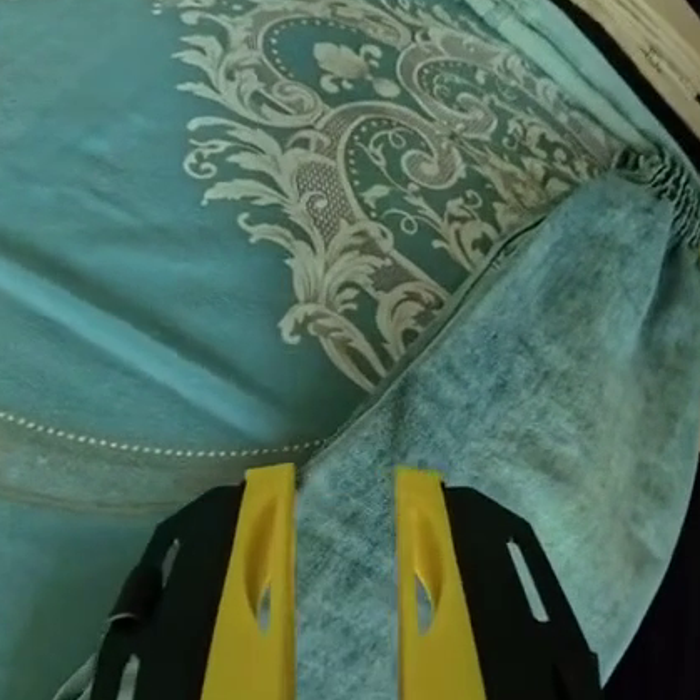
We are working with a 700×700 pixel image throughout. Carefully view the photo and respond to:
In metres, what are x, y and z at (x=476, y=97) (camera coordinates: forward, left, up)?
(0.407, -0.112, 0.237)

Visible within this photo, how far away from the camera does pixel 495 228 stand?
0.37 meters

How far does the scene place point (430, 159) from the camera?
364mm

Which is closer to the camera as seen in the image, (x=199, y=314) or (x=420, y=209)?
(x=199, y=314)

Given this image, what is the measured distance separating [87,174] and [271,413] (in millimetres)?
194

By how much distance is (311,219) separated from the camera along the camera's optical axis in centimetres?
31.2

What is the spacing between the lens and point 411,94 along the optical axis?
377 mm

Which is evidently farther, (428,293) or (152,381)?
(428,293)

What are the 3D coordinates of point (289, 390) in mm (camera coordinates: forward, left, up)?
(278, 35, -23)

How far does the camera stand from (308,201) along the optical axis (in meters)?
0.32

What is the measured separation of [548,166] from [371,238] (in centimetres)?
21.8

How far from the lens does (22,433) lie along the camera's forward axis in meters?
0.22

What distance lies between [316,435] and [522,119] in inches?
14.23

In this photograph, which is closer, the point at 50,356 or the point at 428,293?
the point at 50,356

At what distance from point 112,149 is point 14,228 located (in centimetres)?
7.9

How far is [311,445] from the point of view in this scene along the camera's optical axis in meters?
0.27

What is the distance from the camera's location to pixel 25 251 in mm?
247

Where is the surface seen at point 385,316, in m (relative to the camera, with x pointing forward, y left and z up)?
(0.313, -0.023, 0.022)

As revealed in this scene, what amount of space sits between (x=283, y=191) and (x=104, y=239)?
116 millimetres

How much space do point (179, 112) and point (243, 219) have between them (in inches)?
3.82

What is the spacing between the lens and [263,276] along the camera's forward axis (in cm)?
29.0
